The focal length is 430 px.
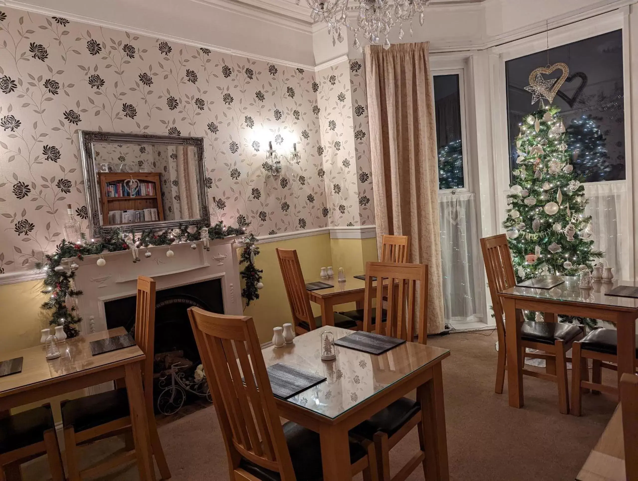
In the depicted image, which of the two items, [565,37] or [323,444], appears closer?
[323,444]

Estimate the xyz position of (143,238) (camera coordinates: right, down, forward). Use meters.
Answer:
(-1.31, -0.01, 3.24)

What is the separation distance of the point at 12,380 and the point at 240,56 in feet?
10.5

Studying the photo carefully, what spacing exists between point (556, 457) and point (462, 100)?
11.5 ft

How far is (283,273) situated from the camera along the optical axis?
3600mm

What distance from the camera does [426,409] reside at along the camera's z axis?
1.96 m

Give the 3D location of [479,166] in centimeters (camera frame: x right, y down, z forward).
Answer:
(169, -78, 458)

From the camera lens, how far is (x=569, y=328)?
296 centimetres

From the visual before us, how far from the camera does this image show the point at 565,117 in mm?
4125

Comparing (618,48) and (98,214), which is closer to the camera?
(98,214)

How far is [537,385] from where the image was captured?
328 centimetres

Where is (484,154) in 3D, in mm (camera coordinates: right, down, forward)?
(1739, -909, 4570)

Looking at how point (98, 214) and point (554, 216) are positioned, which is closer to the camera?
point (98, 214)

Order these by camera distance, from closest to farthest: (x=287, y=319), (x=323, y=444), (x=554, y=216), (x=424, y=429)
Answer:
(x=323, y=444), (x=424, y=429), (x=554, y=216), (x=287, y=319)

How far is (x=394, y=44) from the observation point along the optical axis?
14.2 feet

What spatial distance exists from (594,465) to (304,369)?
1078mm

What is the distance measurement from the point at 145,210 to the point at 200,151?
716mm

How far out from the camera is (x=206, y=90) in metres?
3.82

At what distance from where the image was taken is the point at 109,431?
7.47 feet

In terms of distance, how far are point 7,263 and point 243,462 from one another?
7.09ft

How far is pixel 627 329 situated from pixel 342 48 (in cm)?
346

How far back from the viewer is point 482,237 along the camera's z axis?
4.68m

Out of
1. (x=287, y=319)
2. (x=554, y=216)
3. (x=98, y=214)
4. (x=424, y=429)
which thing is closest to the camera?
(x=424, y=429)
